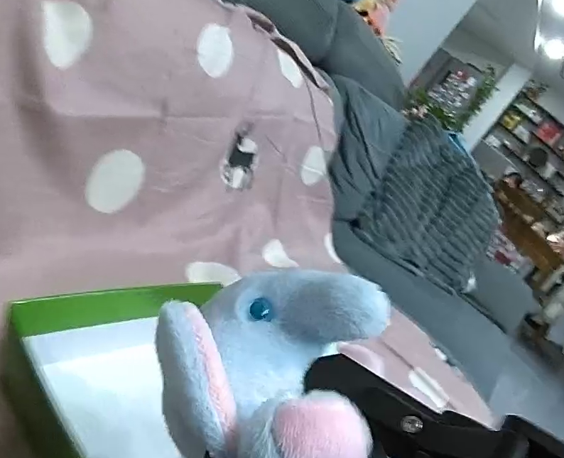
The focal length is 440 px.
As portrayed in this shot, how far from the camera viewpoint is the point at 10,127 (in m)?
0.326

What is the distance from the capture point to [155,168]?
0.488 m

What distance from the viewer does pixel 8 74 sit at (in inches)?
12.00

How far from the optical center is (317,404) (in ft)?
0.326

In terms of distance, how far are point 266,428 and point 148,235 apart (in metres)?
0.445

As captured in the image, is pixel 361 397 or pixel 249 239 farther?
pixel 249 239

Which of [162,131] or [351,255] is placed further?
[351,255]

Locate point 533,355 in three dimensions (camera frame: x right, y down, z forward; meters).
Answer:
(2.244, 1.010, 3.321)

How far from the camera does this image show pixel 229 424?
100 millimetres

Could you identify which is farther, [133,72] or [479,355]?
[479,355]

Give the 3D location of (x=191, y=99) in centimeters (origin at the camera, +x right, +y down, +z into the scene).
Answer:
(-10.3, -15.5, 48.9)

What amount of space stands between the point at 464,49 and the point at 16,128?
467.6 cm

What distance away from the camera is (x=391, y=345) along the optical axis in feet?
2.059

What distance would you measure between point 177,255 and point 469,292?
984 millimetres

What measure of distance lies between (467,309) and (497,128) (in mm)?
3686

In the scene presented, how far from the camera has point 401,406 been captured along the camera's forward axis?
0.360ft

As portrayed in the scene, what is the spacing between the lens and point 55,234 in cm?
40.6
